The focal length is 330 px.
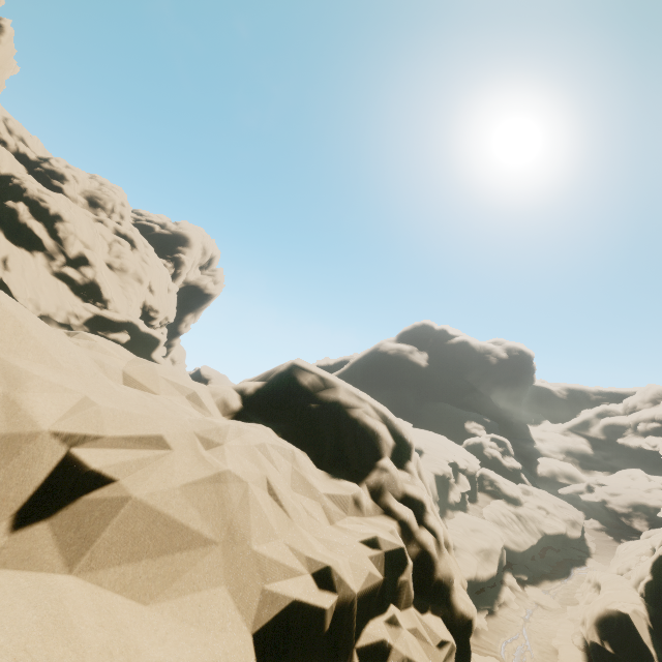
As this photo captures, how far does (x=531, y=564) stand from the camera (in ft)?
113

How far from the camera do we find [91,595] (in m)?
2.15

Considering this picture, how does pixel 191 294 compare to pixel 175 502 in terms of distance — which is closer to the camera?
pixel 175 502

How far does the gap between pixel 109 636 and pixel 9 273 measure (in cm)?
3988

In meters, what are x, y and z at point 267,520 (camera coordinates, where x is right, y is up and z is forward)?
(-0.68, -2.04, 3.55)

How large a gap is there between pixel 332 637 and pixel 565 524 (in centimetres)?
4971

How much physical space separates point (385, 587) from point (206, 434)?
316 cm

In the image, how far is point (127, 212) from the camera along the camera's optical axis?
170ft

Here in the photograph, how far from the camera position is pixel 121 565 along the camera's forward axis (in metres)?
2.39

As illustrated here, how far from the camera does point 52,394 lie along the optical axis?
2783 millimetres

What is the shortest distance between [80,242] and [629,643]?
57.8 meters

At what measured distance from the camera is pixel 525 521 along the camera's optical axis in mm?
37656

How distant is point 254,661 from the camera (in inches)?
103

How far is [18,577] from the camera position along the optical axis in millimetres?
2012

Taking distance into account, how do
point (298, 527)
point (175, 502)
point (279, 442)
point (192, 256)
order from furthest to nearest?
point (192, 256) > point (279, 442) > point (298, 527) > point (175, 502)

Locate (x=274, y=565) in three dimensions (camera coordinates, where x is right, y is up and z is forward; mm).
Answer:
(-549, -2280, 3221)

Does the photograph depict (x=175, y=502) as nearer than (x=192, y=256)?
Yes

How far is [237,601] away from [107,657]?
1.10 meters

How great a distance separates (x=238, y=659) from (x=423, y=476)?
6.69m

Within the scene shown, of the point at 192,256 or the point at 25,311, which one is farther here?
the point at 192,256

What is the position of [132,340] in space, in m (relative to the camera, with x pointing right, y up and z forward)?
(-21.15, -1.05, 35.34)

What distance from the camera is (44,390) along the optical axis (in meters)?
2.75

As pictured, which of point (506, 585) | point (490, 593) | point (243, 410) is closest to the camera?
point (243, 410)
